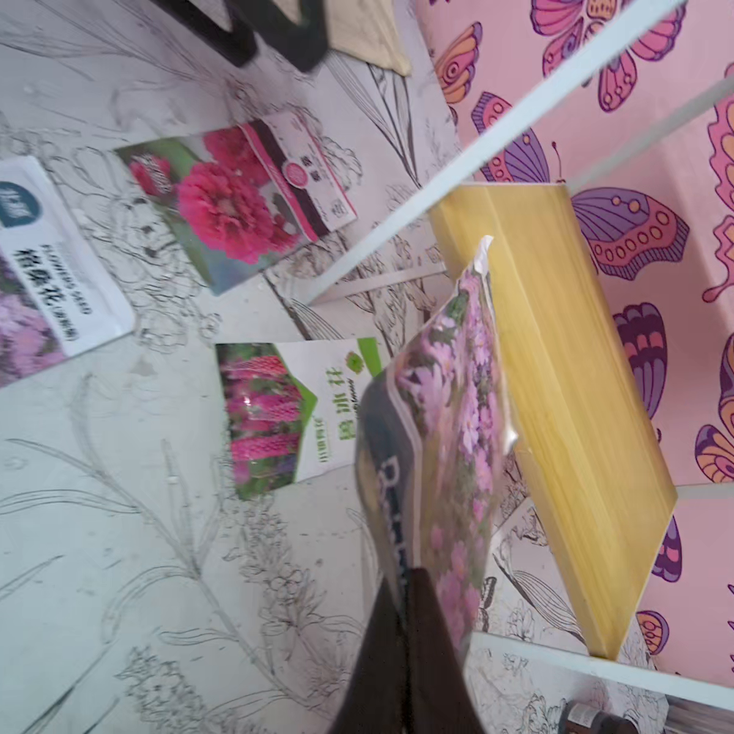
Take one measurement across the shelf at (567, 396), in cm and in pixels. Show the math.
Physical size ≈ 28.5 cm
Edge pixels: (489, 184), (641, 594)
Size in the image = sqrt((641 - 489)^2 + (594 - 184)^2) = 437 px
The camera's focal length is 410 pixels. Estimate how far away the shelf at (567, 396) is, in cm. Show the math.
Distance from the camera = focal length * physical size / size in the image = 410 * 28.5 / 437 = 26.7 cm
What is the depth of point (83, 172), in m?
0.267
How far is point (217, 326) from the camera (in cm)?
30.3
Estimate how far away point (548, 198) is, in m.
0.343
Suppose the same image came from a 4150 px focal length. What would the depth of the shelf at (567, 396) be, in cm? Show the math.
Distance from the camera = focal length * physical size / size in the image = 4150 * 28.5 / 437 = 270.7 cm
